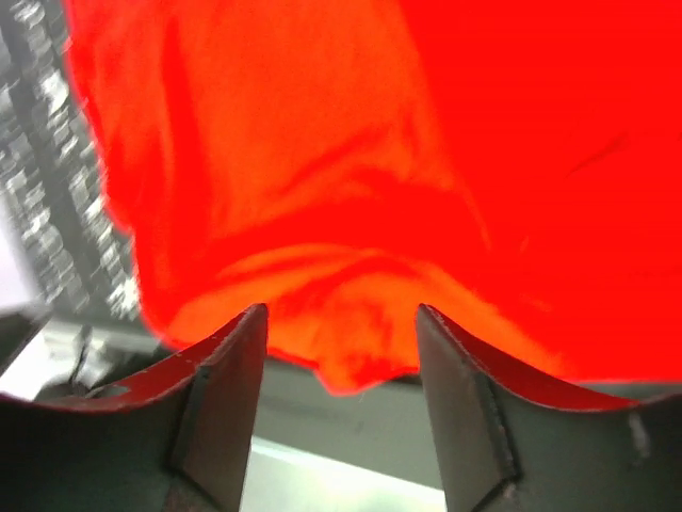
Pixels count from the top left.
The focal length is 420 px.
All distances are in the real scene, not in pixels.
est. distance pixel (34, 73) to pixel (526, 58): 53.1 cm
pixel (111, 40) distance from viewpoint: 39.6 cm
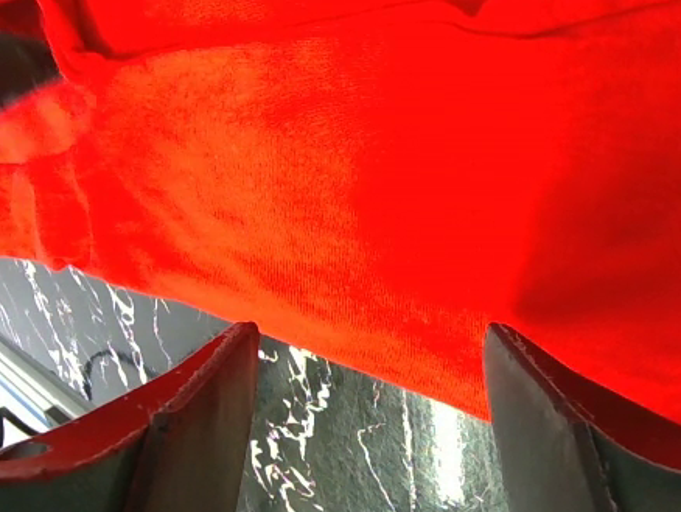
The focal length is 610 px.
est. distance pixel (534, 473) to pixel (188, 456): 5.7 cm
pixel (534, 473) distance from viewpoint: 10.1 cm
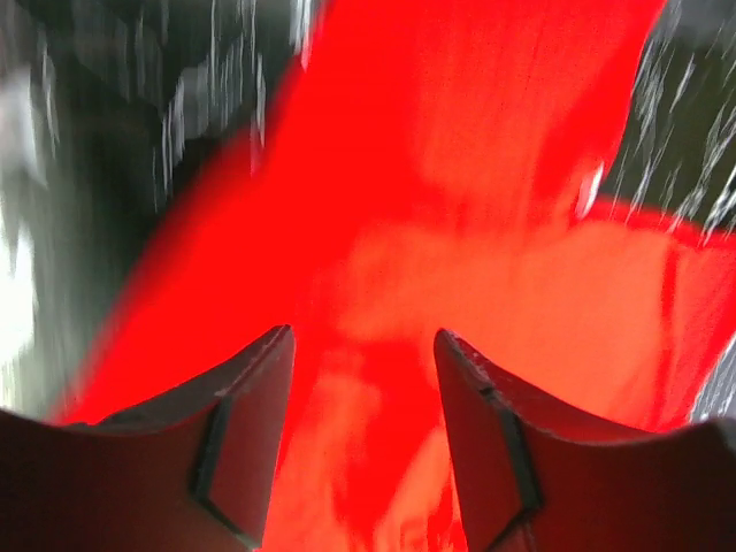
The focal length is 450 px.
est. distance pixel (291, 208) to pixel (329, 117): 3.9 cm
pixel (576, 323) distance from viewpoint: 32.0 cm
